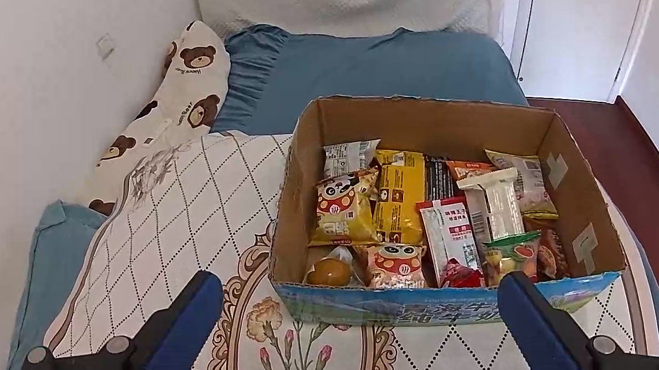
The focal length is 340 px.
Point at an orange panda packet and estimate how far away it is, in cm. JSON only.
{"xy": [345, 221], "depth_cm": 35.2}
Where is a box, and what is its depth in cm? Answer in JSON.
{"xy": [436, 127], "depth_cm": 42.2}
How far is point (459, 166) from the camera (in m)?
0.42
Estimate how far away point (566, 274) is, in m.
0.32
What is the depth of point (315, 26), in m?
1.51
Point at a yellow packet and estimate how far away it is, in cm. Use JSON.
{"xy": [403, 169], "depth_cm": 40.7}
